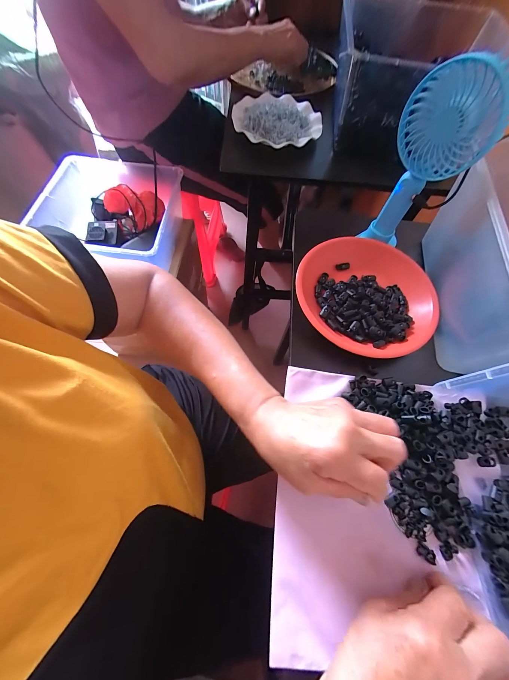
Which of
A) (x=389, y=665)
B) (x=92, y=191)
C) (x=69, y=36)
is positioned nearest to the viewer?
(x=389, y=665)

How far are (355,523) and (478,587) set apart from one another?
0.124 m

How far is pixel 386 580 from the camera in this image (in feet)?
0.782

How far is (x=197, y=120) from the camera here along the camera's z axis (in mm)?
765

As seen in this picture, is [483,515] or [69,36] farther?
[69,36]

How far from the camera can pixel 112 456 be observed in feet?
0.634

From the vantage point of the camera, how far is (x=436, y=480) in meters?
0.265

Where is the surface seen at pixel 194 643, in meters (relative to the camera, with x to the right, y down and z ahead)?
(-0.089, 0.453, 0.383)

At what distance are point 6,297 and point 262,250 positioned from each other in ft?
2.075

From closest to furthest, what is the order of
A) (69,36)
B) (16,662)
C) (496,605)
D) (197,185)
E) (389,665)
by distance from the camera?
(16,662)
(389,665)
(496,605)
(69,36)
(197,185)

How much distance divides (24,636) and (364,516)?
264 millimetres

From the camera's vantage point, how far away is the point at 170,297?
1.007 ft

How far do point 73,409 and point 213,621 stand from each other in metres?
0.459

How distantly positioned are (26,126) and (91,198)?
562mm

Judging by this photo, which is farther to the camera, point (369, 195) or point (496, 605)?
point (369, 195)

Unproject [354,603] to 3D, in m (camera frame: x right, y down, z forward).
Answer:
(0.089, 0.234, 0.229)

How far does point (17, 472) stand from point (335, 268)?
0.413 meters

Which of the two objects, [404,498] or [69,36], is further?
[69,36]

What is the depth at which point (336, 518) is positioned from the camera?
0.256 m

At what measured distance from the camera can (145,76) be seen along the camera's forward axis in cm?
58.0

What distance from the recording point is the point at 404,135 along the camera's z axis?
12.08 inches

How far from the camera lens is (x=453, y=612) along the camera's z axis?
196 mm

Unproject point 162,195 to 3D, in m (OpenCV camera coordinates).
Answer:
(-0.260, -0.409, 0.726)
